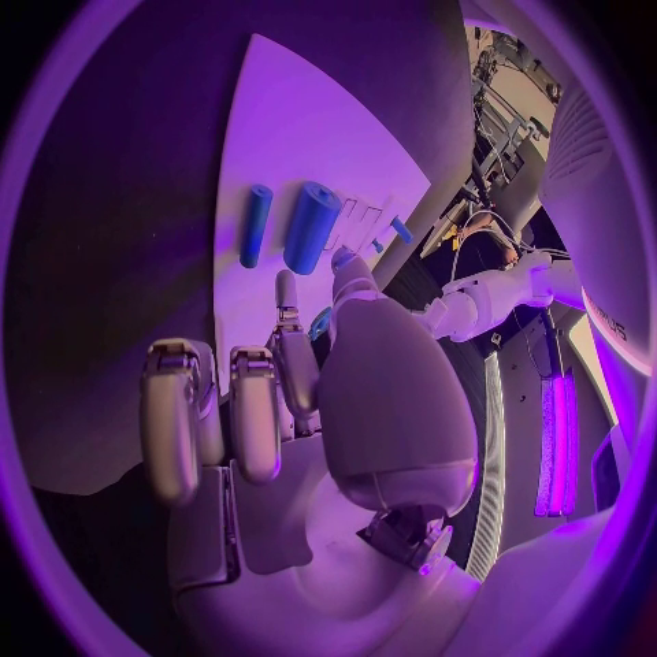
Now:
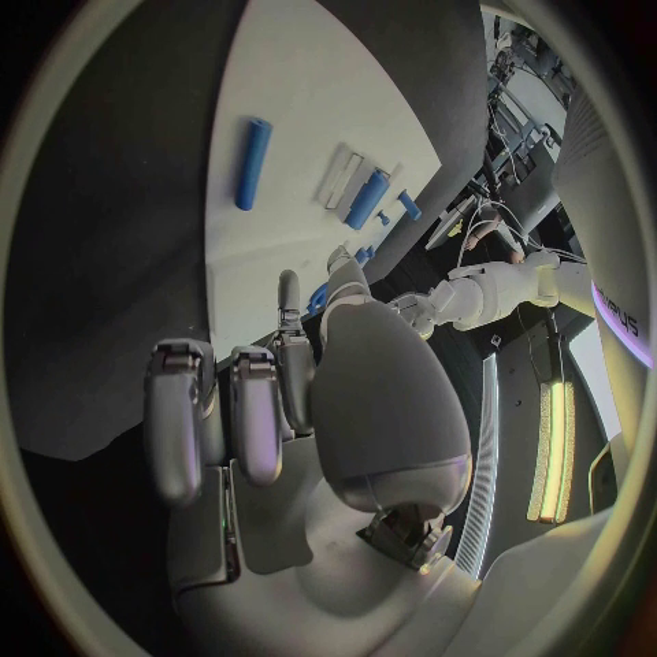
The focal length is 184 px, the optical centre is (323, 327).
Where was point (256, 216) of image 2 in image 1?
[260, 267]
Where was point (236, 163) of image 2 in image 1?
[240, 226]
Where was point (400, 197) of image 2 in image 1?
[392, 224]
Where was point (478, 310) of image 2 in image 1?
[472, 321]
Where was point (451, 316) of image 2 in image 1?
[446, 331]
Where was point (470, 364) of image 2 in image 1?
[472, 366]
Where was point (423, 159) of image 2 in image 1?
[412, 183]
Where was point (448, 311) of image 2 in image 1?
[443, 327]
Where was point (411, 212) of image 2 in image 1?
[403, 236]
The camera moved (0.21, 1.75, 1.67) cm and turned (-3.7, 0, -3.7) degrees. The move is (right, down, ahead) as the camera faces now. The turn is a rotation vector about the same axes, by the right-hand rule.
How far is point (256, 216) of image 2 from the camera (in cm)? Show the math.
In image 1: (260, 267)
Lens distortion: too large to triangulate
Depth ≈ 14.2 cm
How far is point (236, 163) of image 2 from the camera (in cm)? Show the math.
In image 1: (240, 226)
Lens distortion: too large to triangulate
Depth ≈ 9.4 cm
